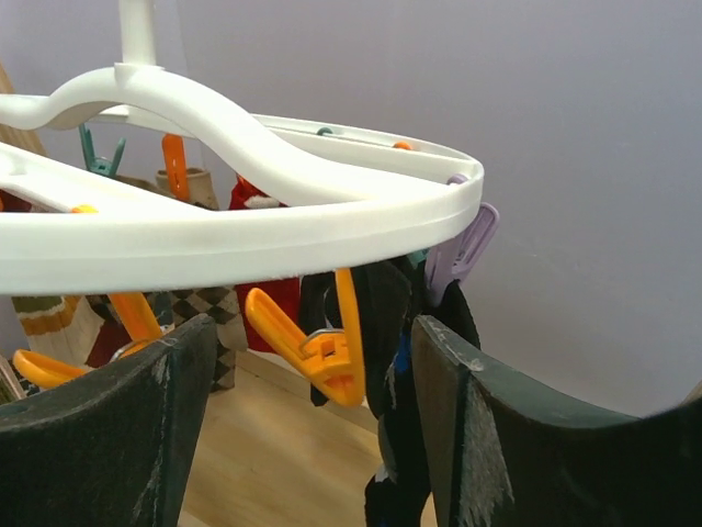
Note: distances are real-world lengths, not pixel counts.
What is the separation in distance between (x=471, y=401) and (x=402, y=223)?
0.191ft

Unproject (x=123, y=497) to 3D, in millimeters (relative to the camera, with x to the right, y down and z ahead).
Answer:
(-40, 41, 81)

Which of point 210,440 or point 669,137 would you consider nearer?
point 669,137

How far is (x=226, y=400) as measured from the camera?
644mm

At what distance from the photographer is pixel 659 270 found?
402 mm

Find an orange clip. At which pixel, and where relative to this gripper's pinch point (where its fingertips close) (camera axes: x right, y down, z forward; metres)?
[319, 345], offset (0.000, 0.013, 0.037)

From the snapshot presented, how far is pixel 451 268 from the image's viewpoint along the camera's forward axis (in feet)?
0.76

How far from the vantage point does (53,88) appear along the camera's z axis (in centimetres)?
59.9

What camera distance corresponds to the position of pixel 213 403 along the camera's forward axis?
639mm

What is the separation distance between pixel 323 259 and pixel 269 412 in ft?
1.85

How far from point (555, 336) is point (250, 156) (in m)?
0.42

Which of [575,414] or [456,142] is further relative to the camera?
[456,142]

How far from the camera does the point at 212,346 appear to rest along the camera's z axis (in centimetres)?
14.3

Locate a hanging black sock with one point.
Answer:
[392,361]

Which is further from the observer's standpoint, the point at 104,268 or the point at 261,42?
the point at 261,42

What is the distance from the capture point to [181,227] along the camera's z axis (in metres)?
0.10

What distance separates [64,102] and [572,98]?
1.209 feet

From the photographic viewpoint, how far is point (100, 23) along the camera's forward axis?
0.61 m

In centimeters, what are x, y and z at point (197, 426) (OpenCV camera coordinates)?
(-4.2, 4.5, 12.8)
